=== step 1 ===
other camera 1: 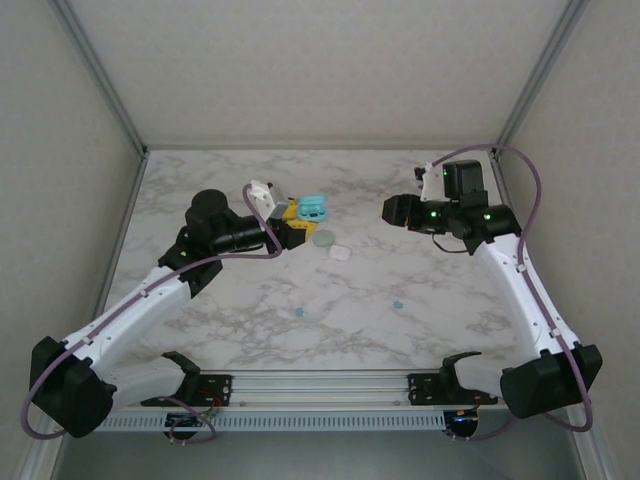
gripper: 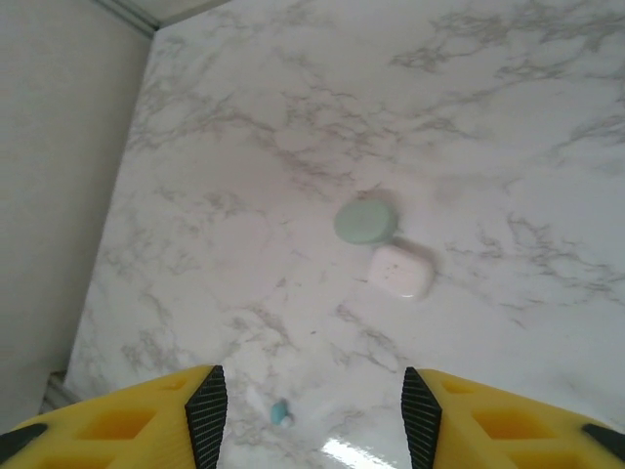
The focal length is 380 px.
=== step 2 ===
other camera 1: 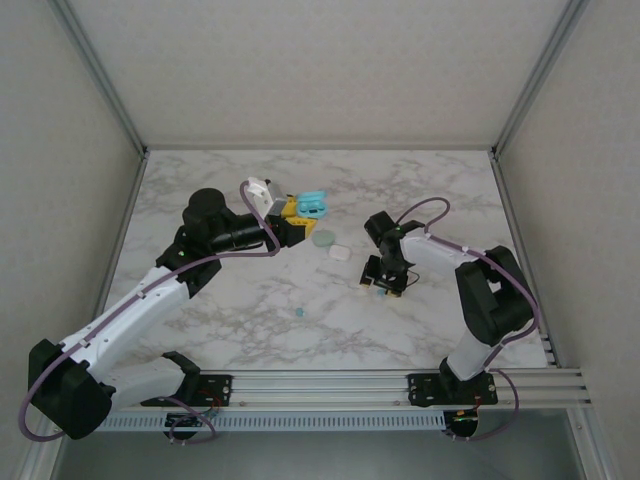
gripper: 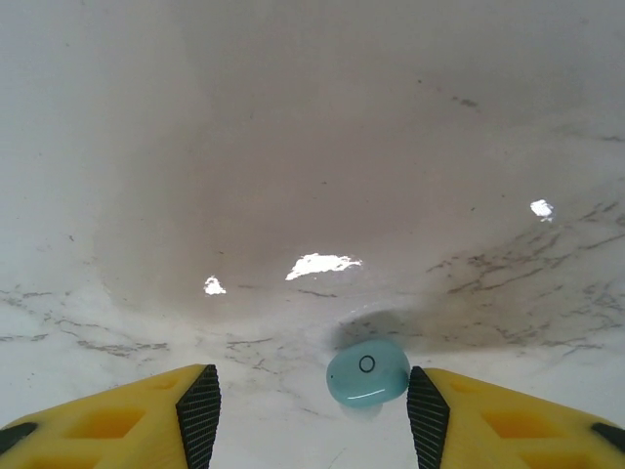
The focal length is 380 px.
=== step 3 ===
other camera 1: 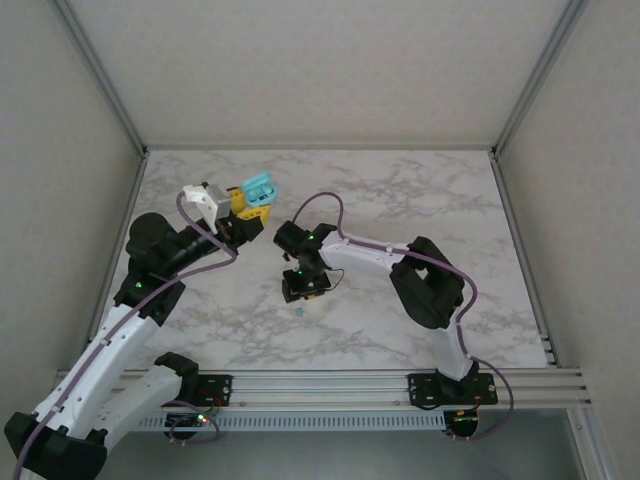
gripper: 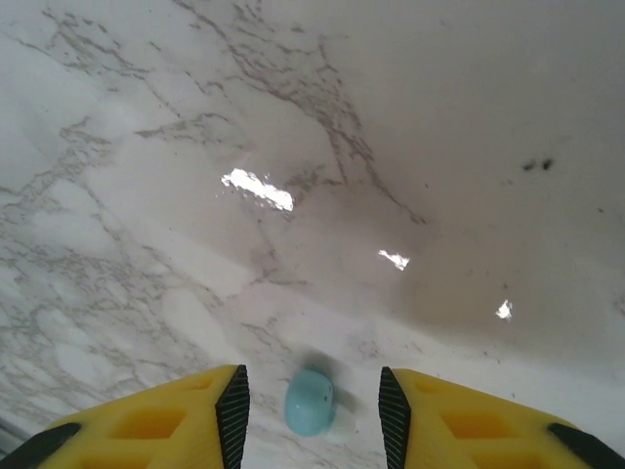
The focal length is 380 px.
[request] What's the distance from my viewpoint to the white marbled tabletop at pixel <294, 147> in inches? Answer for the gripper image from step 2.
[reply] roughly 3 inches
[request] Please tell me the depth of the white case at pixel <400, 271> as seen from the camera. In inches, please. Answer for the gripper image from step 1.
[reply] roughly 13 inches
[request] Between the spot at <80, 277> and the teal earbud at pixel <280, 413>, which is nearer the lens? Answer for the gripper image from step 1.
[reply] the teal earbud at pixel <280, 413>
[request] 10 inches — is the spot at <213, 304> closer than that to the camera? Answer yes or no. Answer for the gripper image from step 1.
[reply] no
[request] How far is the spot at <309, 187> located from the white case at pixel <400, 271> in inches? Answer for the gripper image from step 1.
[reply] roughly 6 inches
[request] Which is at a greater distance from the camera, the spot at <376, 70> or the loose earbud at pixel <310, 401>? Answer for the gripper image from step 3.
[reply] the loose earbud at pixel <310, 401>
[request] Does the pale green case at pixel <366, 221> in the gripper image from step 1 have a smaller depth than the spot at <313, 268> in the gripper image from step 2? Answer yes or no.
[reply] no
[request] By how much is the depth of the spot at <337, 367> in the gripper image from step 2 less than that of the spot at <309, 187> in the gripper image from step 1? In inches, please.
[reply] 14 inches
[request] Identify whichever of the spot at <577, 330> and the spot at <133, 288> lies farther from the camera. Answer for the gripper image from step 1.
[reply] the spot at <133, 288>
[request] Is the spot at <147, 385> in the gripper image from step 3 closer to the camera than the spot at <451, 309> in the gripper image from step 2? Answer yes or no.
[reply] no
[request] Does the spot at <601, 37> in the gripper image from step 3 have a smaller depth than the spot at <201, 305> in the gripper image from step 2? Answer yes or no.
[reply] yes
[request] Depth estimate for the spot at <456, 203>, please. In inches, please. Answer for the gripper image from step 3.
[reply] roughly 3 inches
